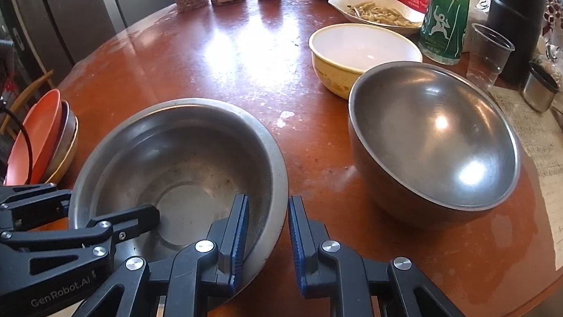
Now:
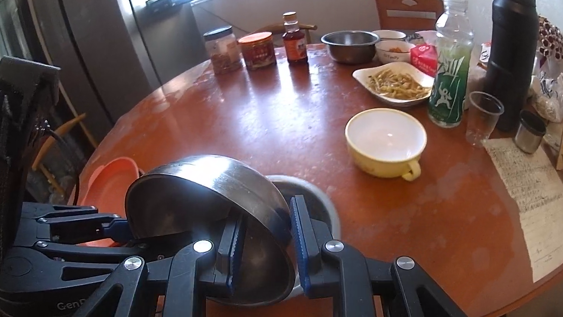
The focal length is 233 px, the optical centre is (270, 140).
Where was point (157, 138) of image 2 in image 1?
[104, 76]
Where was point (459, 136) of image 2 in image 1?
[458, 75]
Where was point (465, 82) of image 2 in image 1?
[465, 10]
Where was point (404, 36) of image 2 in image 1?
out of view
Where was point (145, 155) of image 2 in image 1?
[88, 95]
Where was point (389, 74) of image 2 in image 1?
[372, 7]
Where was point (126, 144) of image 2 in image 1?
[75, 88]
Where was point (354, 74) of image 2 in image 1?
[330, 1]
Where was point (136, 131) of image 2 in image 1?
[87, 74]
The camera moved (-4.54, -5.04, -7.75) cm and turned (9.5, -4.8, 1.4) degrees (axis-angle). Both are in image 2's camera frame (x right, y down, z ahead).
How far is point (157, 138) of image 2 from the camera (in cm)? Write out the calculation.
In image 1: (104, 76)
Lens distortion: too large to triangulate
Depth by eye ≈ 48.4 cm
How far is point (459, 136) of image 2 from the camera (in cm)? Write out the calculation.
In image 1: (458, 75)
Lens distortion: too large to triangulate
Depth by eye ≈ 29.5 cm
